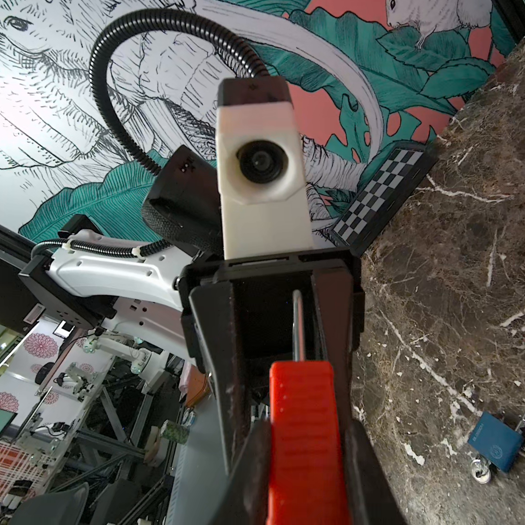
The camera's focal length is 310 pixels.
**Question:** Given the gripper's current pointing direction, how far ahead of the fingertips is the steel shackle at <298, 326>?
a) 5.0 cm b) 9.4 cm
**Answer:** a

